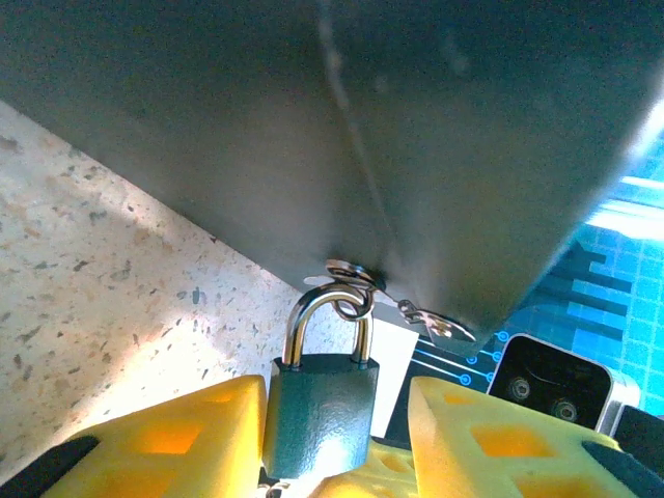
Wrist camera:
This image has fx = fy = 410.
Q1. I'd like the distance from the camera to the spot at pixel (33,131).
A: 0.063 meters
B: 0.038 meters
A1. A

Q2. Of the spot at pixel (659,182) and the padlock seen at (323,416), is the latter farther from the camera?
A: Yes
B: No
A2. B

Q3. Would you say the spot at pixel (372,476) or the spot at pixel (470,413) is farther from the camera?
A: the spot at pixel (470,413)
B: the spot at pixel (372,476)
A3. B

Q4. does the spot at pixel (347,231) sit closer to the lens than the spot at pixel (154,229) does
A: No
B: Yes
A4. B

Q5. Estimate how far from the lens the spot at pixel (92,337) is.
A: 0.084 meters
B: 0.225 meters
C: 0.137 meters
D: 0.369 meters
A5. A

